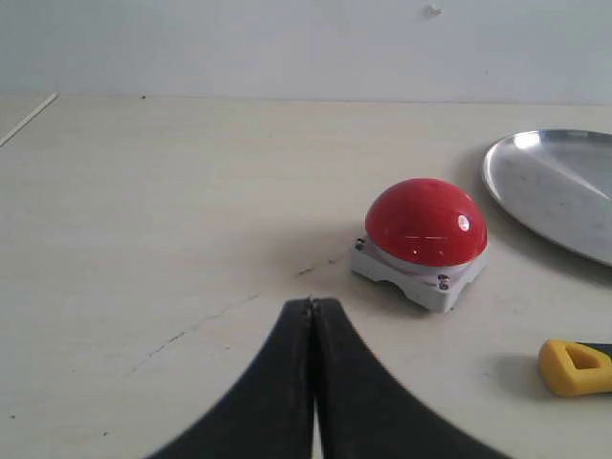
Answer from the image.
how much do we shift the wrist sideways to center the fingers on the red button

Right by 80 mm

Forward distance along the approach axis, fingertips to the red button?

Approximately 193 mm

